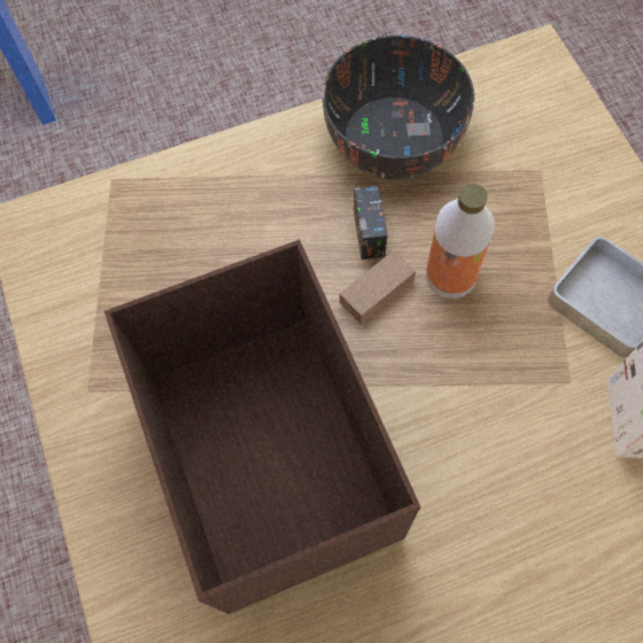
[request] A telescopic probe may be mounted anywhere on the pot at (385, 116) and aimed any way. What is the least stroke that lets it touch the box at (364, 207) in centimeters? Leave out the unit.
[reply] 2.1
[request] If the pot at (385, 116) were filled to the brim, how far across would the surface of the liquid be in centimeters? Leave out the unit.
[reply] 18.9
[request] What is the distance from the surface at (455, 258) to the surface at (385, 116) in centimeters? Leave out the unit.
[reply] 30.4
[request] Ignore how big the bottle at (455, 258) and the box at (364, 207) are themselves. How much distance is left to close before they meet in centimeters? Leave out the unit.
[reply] 5.5
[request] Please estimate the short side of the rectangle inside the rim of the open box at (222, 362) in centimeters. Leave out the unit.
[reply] 19.8
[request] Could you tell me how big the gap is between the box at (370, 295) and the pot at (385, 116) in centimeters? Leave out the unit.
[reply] 10.0
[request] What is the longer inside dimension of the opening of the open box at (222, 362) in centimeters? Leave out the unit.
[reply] 28.3
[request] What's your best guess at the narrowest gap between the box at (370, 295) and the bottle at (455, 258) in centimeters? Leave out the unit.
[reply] 1.5
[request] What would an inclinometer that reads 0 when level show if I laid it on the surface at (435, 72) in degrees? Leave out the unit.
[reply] 76
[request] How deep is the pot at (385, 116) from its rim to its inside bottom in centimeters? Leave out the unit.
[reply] 8.9
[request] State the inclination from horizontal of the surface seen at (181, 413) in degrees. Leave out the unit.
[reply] 0
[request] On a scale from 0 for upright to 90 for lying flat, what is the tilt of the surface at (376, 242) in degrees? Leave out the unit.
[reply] 1
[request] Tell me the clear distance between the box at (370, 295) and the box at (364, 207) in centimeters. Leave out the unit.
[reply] 1.0
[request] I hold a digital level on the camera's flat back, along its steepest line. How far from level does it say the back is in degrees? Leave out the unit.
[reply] 23
